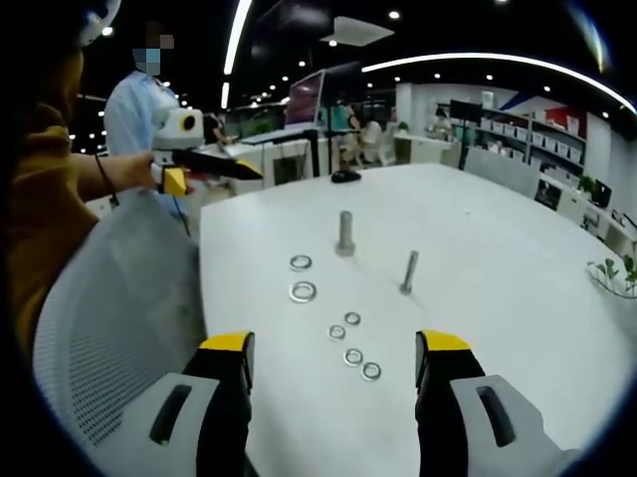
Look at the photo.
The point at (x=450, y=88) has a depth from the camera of 3.462 meters.
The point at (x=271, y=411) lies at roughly 0.132 meters from the camera.
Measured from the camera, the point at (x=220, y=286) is 0.268 meters away.
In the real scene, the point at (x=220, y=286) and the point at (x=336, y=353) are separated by 0.186 meters, point to point.
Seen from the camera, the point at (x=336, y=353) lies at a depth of 0.184 meters.
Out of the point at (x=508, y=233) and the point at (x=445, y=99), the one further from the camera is the point at (x=445, y=99).
